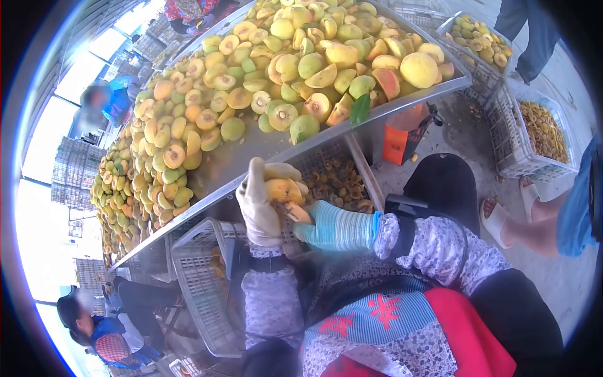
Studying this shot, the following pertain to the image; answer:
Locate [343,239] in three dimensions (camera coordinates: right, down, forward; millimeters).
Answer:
(44, 58, 248)

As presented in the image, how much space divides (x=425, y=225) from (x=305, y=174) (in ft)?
2.115

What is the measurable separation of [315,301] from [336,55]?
1.567ft

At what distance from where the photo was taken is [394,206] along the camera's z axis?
0.883 ft

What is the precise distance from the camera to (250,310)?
0.275m

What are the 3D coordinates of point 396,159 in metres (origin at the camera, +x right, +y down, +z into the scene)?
(0.330, -0.136, 0.680)

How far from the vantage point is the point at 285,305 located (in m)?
0.285

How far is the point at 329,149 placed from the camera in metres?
0.806

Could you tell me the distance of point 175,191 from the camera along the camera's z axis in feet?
1.447

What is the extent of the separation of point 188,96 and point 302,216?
1.650 ft

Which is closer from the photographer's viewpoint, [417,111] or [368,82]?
[368,82]

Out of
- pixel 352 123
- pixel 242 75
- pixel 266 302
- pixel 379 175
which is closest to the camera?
pixel 266 302

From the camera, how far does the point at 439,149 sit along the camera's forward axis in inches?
26.26

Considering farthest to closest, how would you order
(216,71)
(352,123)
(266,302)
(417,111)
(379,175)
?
(379,175)
(417,111)
(216,71)
(352,123)
(266,302)

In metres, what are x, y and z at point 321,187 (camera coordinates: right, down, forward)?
(0.043, -0.027, 0.784)

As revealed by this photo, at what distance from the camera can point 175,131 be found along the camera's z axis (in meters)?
0.422

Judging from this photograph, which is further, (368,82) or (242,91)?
(242,91)

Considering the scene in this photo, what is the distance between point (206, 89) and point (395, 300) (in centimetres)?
68.4

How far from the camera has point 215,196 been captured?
39.0cm

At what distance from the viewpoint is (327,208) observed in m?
0.276

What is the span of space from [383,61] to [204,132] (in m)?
0.483

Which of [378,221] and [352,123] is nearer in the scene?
[378,221]

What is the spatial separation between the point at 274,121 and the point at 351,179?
0.436m
